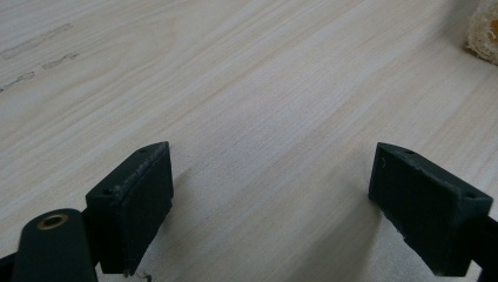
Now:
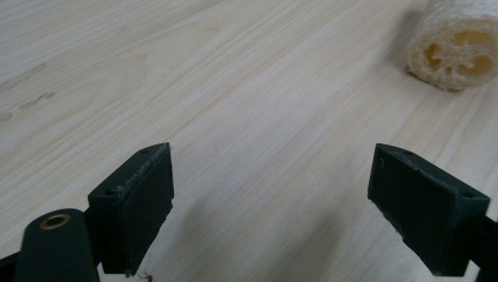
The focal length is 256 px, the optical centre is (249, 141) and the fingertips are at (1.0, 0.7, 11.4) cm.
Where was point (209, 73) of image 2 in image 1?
[243, 40]
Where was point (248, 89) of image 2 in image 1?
[285, 60]
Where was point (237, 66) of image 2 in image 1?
[274, 34]
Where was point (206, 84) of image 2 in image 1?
[239, 51]
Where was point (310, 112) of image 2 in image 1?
[353, 87]
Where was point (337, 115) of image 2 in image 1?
[384, 92]
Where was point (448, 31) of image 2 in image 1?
out of view
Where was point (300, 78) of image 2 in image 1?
[342, 50]
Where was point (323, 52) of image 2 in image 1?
[368, 24]
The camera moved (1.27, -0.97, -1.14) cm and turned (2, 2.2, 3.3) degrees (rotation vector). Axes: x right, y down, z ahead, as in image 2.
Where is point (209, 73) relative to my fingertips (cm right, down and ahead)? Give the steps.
Same point in image 1: (243, 40)
Lens distortion: small
With the camera's turn undone = (243, 40) rotated by (-2, -2.2, -3.3) degrees = (228, 51)
Parallax in y = 51 - 73 = -22 px
Pixels from centre = 51 - 141 = -90 px
Depth = (focal length × move down - pixels from centre × move ahead) / parallax = (256 × (-0.97) - (-90) × (-1.14)) / (-22) = (-248.32 - 102.6) / (-22) = -350.92 / (-22) = 16.0 cm
Right of the camera = (x - centre x) × depth / focal length = (209 - 249) × 16.0 / 256 = -2.5 cm
Down from the camera = (y - centre y) × depth / focal length = (73 - 141) × 16.0 / 256 = -4.2 cm
From the fingertips = (right, down, depth) - fingertips = (-2.5, -4.2, 16.0) - (1.0, 0.7, 11.4) = (-3.5, -4.9, 4.6) cm
Between the fingers? no
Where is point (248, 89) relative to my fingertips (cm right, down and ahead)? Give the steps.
Same point in image 1: (285, 60)
Lens distortion: small
With the camera's turn undone = (285, 60) rotated by (-2, -2.2, -3.3) degrees = (270, 68)
Parallax in x = 270 - 248 = 22 px
Pixels from centre = 270 - 249 = 21 px
Depth = (focal length × move right - pixels from centre × move ahead) / parallax = (256 × 1.27 - 21 × (-1.14)) / 22 = (325.12 - (-23.94)) / 22 = 349.06 / 22 = 15.9 cm
Right of the camera = (x - centre x) × depth / focal length = (248 - 249) × 15.9 / 256 = -0.1 cm
Down from the camera = (y - centre y) × depth / focal length = (89 - 141) × 15.9 / 256 = -3.2 cm
From the fingertips = (right, down, depth) - fingertips = (-0.1, -3.2, 15.9) - (1.0, 0.7, 11.4) = (-1.1, -3.9, 4.5) cm
Between the fingers? no
